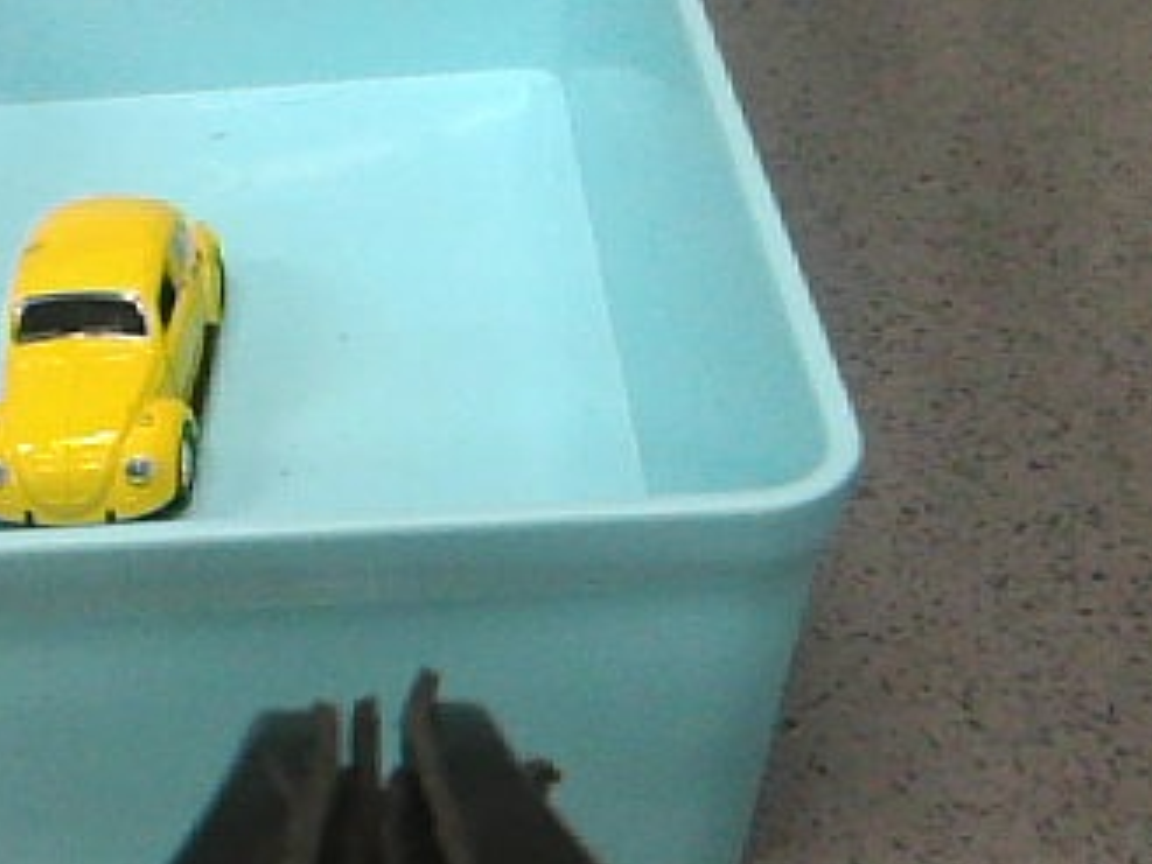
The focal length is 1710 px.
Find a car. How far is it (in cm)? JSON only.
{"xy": [89, 438], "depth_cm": 35.8}
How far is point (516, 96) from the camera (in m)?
0.507
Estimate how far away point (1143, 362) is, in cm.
39.3
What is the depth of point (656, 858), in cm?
27.3
